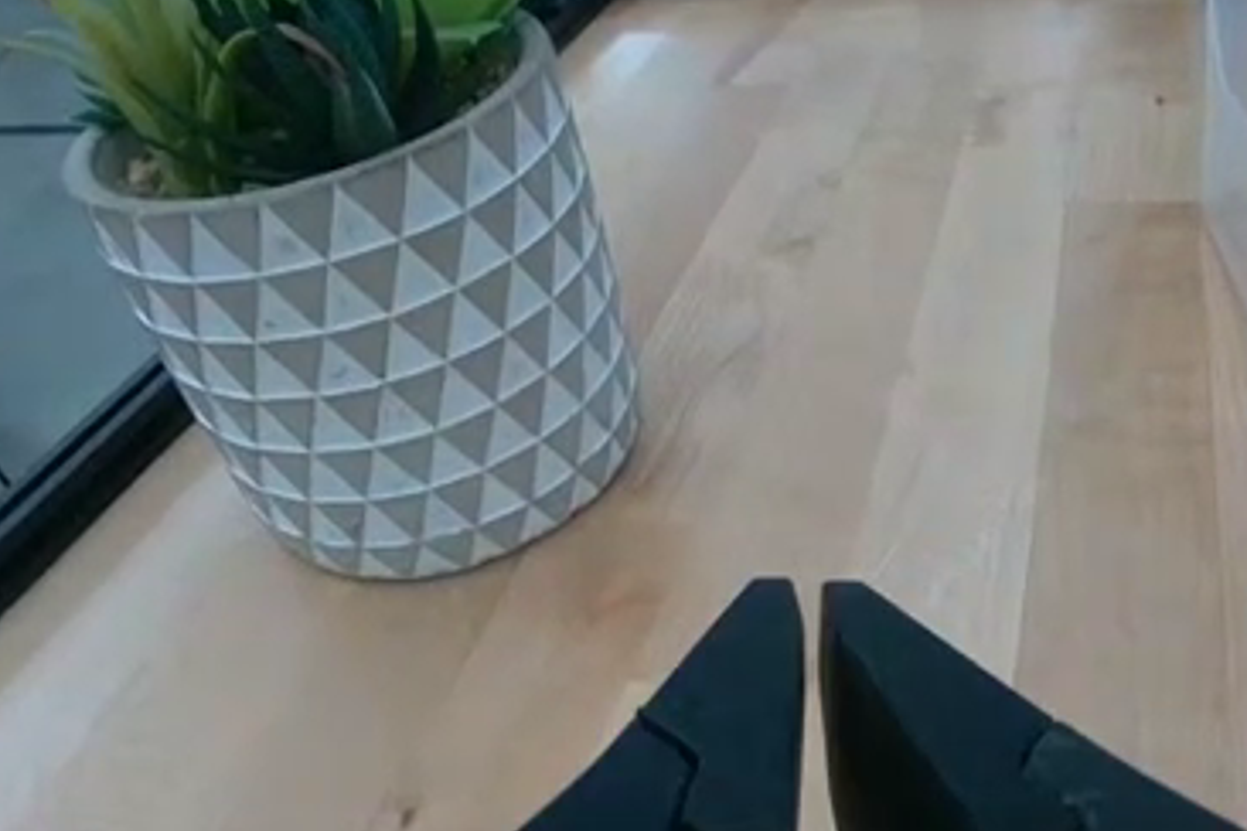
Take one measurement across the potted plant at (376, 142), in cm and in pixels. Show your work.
Actual span: about 12.2 cm
Edges: (121, 276), (550, 51)
Apparent span = sqrt((550 - 121)^2 + (276 - 51)^2) = 484 px
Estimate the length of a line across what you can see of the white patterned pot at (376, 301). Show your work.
Actual span: about 12.4 cm
Edges: (176, 377), (612, 265)
Apparent span = sqrt((612 - 176)^2 + (377 - 265)^2) = 450 px
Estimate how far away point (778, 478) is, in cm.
34.1
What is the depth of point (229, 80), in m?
0.253
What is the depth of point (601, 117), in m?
0.582
